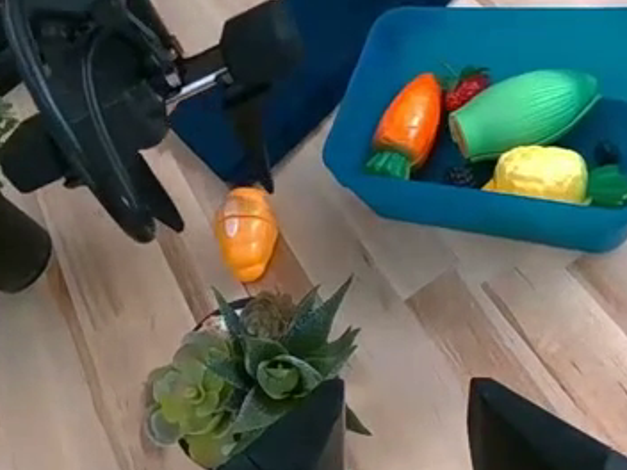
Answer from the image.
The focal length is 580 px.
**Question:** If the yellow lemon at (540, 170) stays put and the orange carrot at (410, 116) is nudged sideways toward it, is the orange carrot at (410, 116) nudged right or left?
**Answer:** right

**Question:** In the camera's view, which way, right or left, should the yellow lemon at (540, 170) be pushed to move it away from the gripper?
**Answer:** right

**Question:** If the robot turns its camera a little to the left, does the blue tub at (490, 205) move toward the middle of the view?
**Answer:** no

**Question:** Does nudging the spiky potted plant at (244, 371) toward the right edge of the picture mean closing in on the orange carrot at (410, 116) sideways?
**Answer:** yes

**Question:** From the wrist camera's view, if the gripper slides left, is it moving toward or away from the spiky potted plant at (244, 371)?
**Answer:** toward

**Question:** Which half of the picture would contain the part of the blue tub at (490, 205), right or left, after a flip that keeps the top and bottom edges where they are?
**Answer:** left

